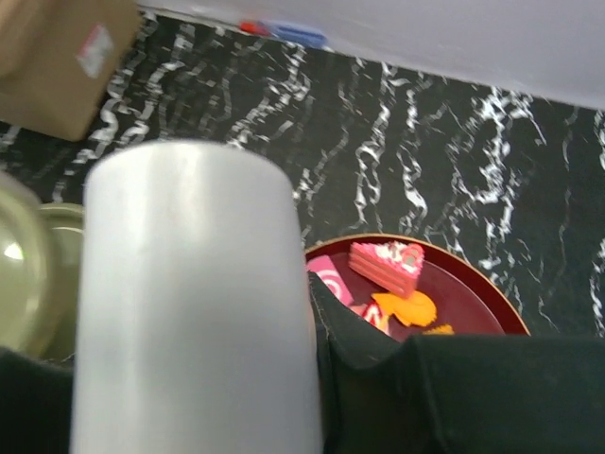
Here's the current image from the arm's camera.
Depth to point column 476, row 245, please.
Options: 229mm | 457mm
457mm
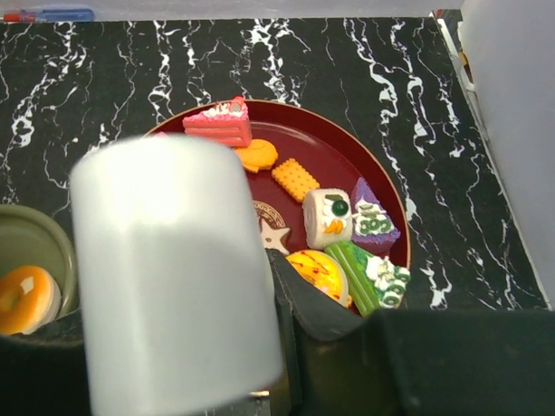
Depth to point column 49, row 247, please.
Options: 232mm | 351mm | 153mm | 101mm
351mm
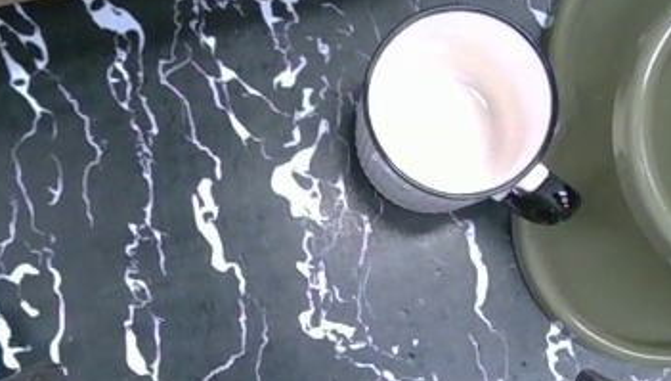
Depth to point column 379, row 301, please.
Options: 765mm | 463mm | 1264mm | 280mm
463mm
